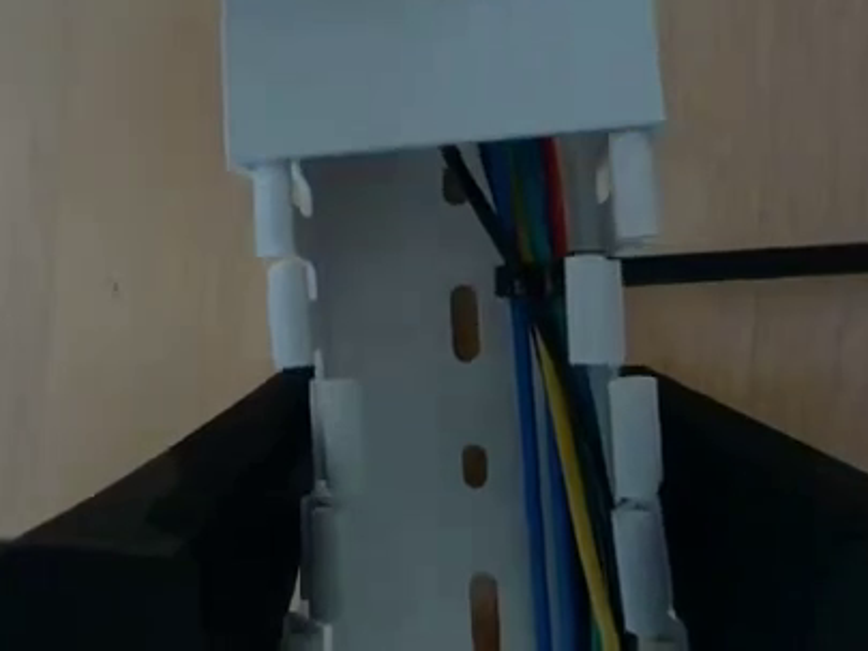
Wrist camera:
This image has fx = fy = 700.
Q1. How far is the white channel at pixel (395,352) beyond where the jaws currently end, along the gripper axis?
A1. 0.6 inches forward.

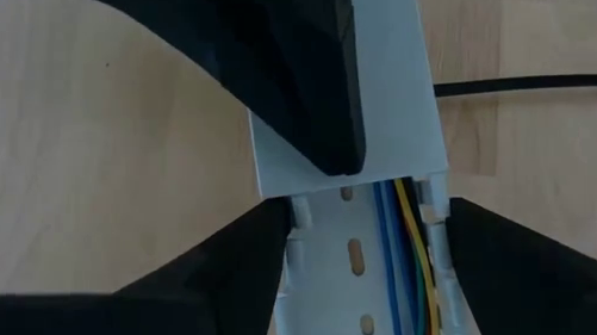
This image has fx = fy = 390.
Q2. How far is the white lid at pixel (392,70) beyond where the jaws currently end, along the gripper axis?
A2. 0.2 inches forward.

